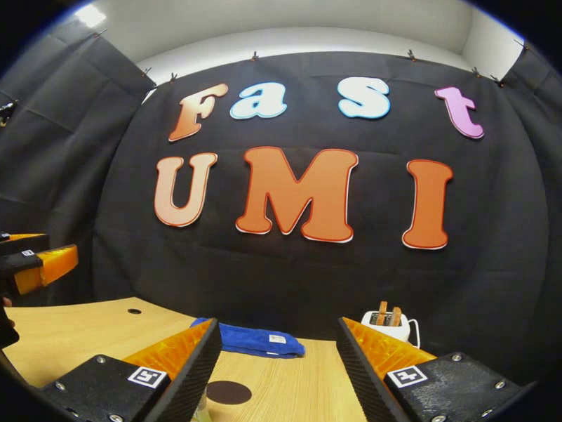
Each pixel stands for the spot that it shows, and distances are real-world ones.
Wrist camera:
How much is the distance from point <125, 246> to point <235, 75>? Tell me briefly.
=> Measured in 3D, the distance from point <125, 246> to point <235, 75> is 921mm.
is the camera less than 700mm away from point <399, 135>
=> Yes.
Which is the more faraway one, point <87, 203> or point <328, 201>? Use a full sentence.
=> Measured from the camera, the farther of point <87, 203> and point <328, 201> is point <87, 203>.
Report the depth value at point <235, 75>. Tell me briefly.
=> Point <235, 75> is at a depth of 817mm.
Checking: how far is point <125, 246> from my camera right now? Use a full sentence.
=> From where the picture was taken, point <125, 246> is about 698mm away.
